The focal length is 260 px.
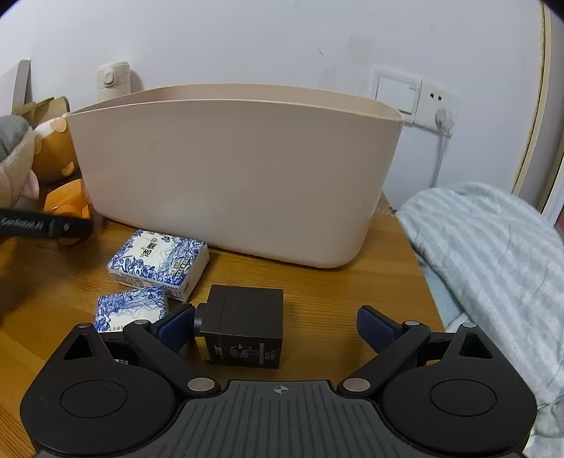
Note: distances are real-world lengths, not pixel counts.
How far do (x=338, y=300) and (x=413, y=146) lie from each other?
379 mm

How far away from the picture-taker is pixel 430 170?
0.43 m

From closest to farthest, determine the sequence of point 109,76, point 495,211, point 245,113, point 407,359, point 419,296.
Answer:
point 407,359 → point 245,113 → point 419,296 → point 495,211 → point 109,76

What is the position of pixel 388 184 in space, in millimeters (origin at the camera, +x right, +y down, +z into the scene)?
(200, -120, 464)

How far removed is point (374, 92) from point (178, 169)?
36.5 cm

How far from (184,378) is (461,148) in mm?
553

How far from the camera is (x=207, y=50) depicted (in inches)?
13.28

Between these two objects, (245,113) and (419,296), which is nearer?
(245,113)

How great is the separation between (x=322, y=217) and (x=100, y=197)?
0.673 ft

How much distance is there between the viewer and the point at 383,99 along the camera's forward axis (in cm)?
36.6

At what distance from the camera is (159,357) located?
0.223 ft

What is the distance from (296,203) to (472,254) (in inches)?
8.19

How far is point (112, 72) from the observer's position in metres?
0.30

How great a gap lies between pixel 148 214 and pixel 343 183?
0.504 feet

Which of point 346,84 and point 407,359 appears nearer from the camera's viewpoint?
point 407,359

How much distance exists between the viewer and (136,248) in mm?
170

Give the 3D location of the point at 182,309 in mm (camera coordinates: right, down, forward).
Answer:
(-47, 29, 115)

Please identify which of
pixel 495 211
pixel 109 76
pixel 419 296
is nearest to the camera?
pixel 419 296

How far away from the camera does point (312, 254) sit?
185 millimetres

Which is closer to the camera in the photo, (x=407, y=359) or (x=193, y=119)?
(x=407, y=359)

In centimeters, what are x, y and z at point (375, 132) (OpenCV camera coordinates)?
(4.9, -6.1, 12.4)

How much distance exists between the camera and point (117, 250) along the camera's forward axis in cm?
20.1

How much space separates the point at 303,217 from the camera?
0.17 metres
